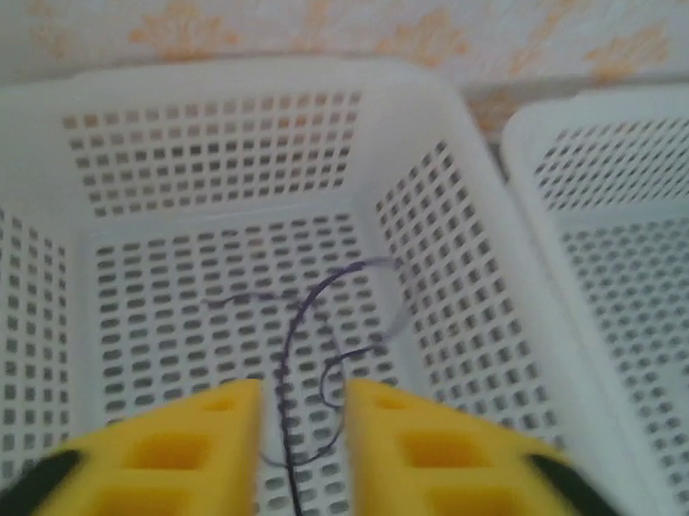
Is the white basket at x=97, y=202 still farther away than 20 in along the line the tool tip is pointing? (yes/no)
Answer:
No.
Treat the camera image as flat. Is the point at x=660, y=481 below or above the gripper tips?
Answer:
Below.
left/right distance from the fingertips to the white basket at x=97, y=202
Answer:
12.5 cm to the left.
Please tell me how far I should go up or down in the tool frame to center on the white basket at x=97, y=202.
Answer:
4.4 cm down.
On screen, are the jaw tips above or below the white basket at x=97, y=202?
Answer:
Below.
